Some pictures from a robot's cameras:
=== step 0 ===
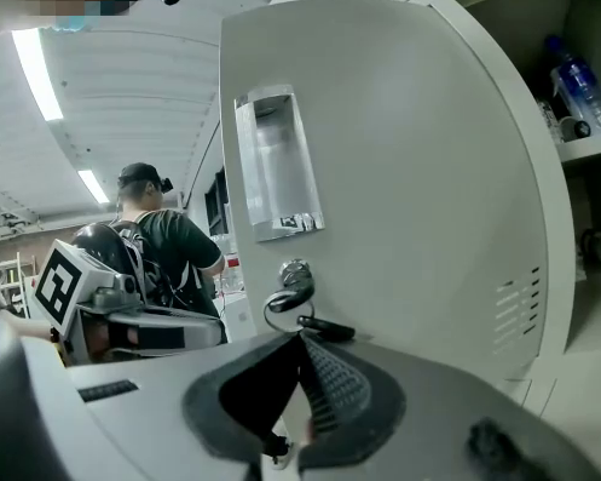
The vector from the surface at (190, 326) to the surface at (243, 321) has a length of 4.1 ft.
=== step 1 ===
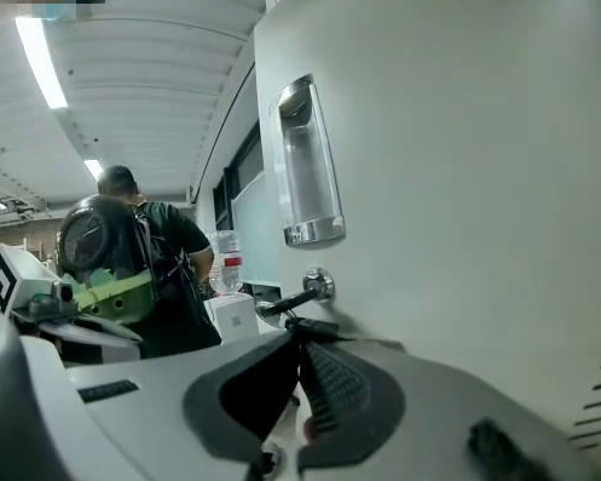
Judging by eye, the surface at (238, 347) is 0.3 ft from the camera.
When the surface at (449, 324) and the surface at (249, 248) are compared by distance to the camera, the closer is the surface at (449, 324).
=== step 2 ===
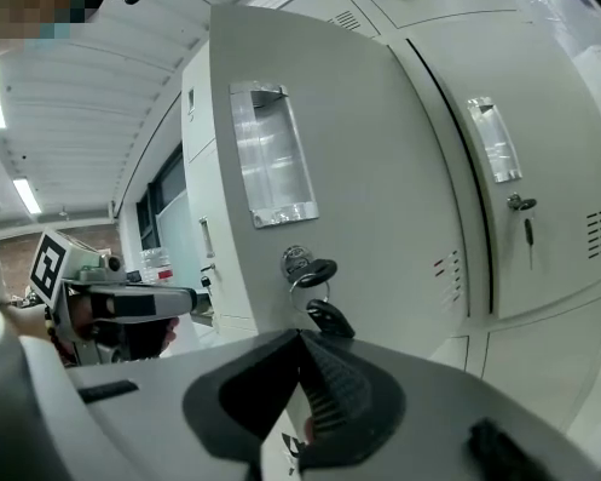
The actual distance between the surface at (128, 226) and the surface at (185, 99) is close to 12.8 ft.
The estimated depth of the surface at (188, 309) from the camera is 0.5 ft.
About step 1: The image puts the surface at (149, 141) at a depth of 6.8 ft.
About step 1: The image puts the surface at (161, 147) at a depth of 7.6 ft.
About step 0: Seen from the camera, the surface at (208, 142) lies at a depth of 7.4 ft.
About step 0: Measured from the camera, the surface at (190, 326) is 0.4 ft away.
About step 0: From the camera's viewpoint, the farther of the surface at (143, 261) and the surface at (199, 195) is the surface at (199, 195).
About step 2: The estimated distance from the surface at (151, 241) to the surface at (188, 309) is 12.1 ft.
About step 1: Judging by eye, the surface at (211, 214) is 11.8 ft from the camera.
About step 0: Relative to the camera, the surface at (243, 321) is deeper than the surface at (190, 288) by 1.6 ft.
